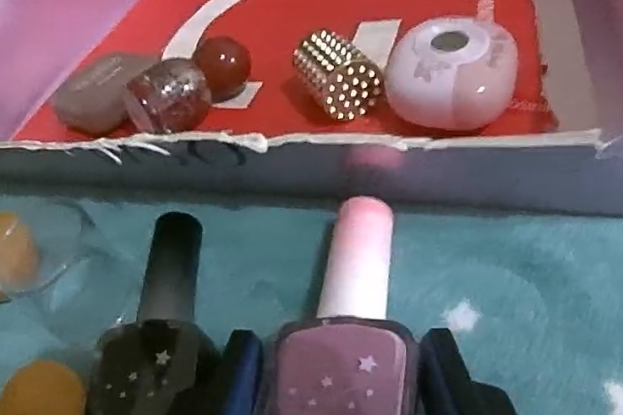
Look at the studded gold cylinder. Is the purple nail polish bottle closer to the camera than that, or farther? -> closer
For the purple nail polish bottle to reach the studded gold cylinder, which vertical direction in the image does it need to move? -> up
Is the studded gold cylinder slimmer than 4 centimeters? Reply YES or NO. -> YES
